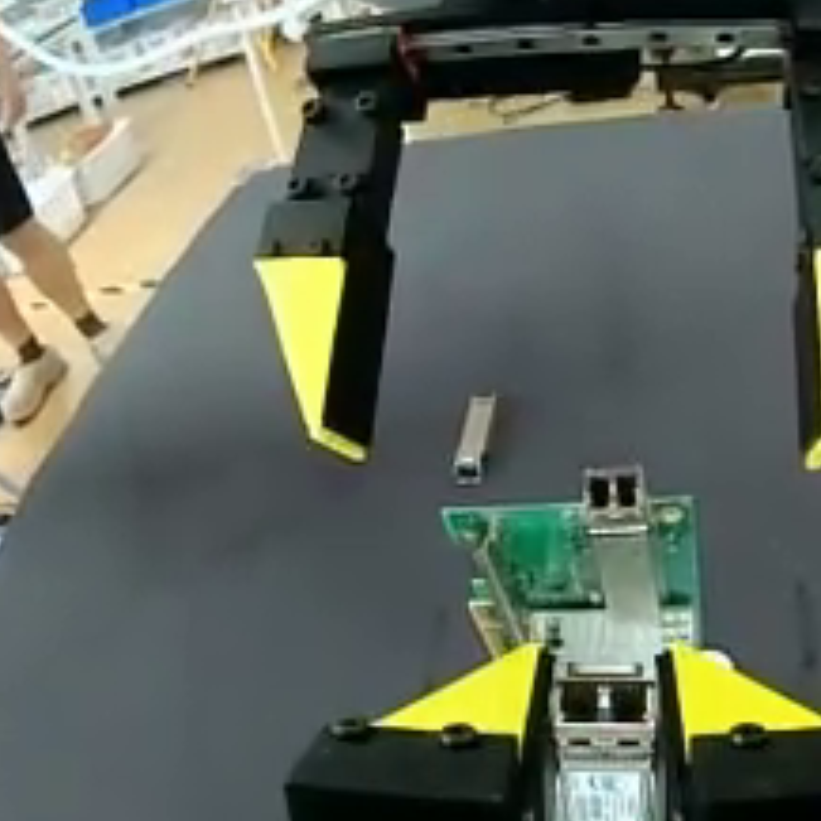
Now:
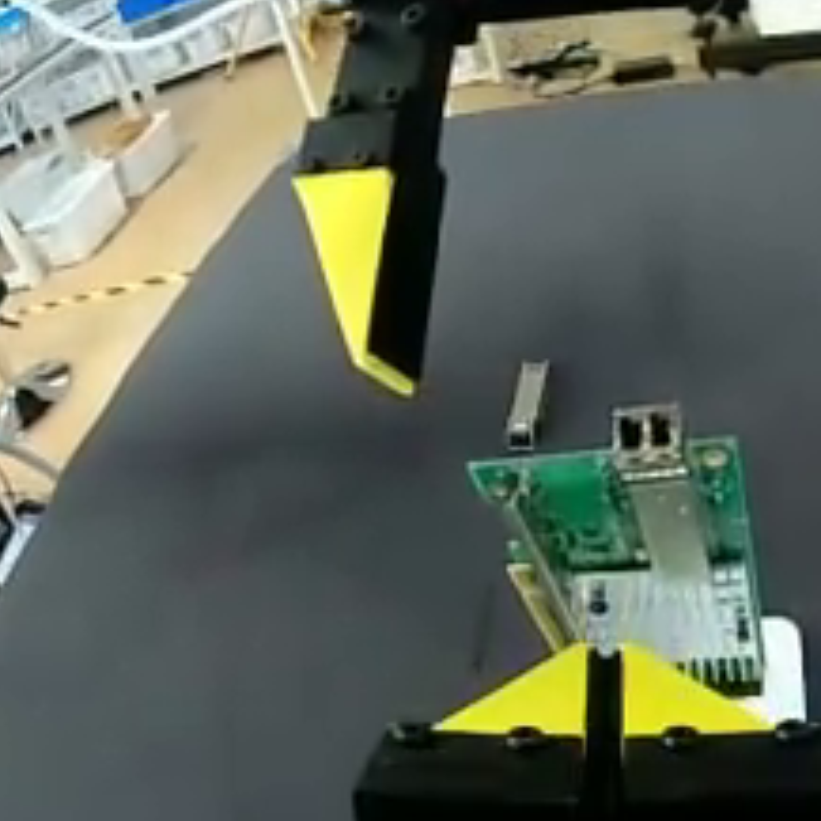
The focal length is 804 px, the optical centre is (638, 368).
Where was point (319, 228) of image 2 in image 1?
[279, 310]
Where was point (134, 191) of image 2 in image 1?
[93, 198]
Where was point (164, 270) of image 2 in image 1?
[122, 279]
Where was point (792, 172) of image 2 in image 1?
[740, 209]
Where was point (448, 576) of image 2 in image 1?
[399, 605]
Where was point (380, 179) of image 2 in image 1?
[334, 266]
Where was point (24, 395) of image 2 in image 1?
out of view
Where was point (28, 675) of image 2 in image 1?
out of view
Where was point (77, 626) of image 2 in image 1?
[41, 645]
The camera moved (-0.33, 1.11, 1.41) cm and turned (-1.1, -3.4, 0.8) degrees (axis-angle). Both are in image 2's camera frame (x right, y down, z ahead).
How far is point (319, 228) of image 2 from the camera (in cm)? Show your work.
Match in image 1: (279, 310)
Lens distortion: too large to triangulate
Depth ≈ 13.8 cm
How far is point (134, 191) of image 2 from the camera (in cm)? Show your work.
Match in image 1: (93, 198)
Lens distortion: too large to triangulate
Depth ≈ 281.5 cm
